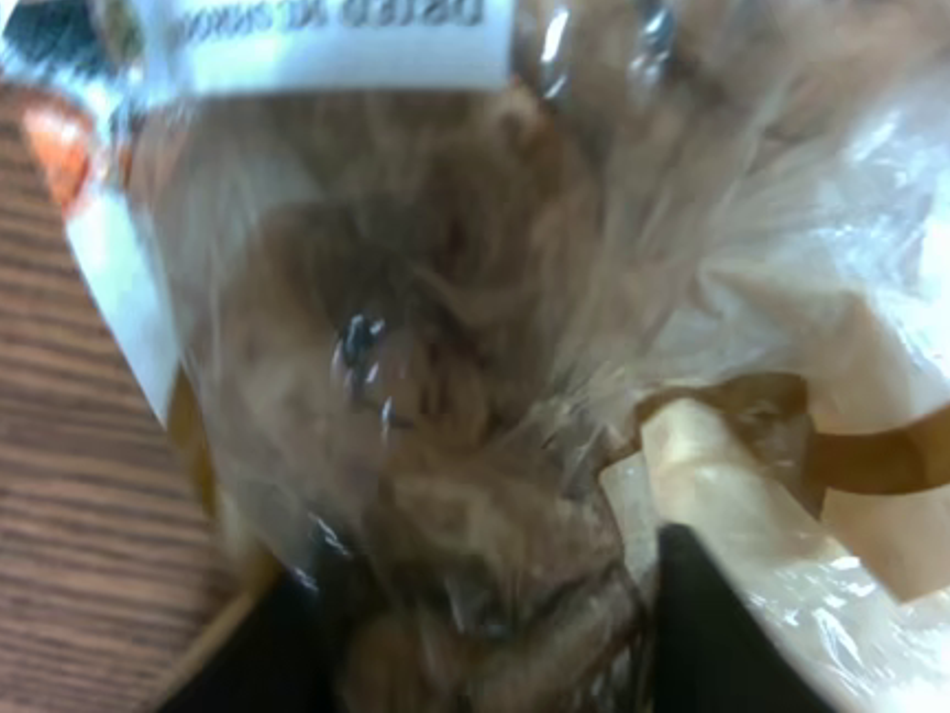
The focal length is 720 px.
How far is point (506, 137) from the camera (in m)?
0.098
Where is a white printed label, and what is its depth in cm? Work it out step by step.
Location: (311, 5)
Edge pixels: (159, 7), (513, 7)
Size in the image = 513 - 159 = 354 px
Real size ≈ 5.0 cm
Depth = focal length × real size / size in the image = 720 × 5.0 / 354 = 10.2 cm
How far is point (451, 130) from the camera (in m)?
0.098
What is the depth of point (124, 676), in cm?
11.2
